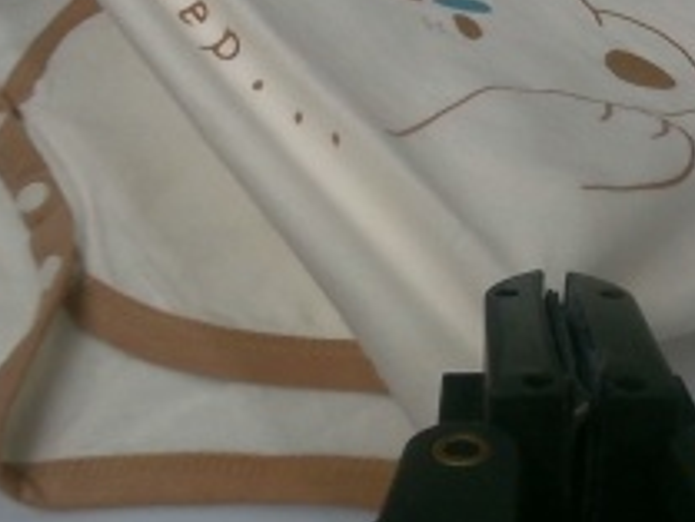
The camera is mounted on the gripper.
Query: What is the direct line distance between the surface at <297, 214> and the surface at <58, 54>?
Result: 12.6 cm or so.
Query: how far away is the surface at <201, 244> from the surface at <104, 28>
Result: That's roughly 9.2 cm.
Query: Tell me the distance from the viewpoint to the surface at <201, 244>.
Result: I'd estimate 19.3 cm.
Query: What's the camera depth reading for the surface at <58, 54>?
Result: About 23.8 cm.
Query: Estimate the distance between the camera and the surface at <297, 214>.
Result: 15.1 cm.
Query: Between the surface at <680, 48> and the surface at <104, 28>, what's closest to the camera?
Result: The surface at <680, 48> is the nearer one.
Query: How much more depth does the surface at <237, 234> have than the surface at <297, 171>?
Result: It's 4.2 cm deeper.
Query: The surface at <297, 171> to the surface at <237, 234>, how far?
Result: Looks like 4.7 cm.
